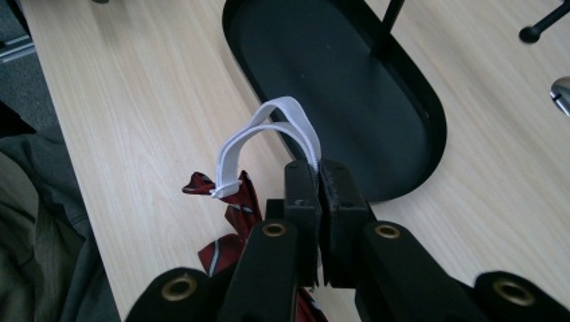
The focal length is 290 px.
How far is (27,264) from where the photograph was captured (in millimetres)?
331

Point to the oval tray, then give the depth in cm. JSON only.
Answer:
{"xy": [336, 74], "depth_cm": 32.8}

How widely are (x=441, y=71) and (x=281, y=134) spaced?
0.197 metres

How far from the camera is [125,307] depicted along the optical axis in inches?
10.63

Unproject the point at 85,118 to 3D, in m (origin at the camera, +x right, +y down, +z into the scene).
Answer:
(-0.220, -0.047, 0.321)

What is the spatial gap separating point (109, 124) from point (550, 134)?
474 mm

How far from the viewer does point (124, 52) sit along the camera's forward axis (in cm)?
34.3

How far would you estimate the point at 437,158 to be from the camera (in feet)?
0.926

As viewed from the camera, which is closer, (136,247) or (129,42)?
(136,247)

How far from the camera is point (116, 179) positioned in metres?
0.302

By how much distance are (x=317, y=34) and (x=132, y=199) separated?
0.274 meters

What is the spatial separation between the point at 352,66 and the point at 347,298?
0.243 meters

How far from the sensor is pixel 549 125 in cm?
31.0

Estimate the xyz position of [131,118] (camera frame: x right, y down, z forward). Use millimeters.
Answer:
(-169, -46, 320)

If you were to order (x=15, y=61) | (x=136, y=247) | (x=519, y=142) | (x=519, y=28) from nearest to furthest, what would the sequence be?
(x=136, y=247)
(x=519, y=142)
(x=519, y=28)
(x=15, y=61)

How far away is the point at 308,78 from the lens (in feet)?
1.074

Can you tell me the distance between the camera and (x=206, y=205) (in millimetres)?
294

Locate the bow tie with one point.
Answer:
(231, 215)

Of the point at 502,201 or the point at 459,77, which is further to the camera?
the point at 459,77
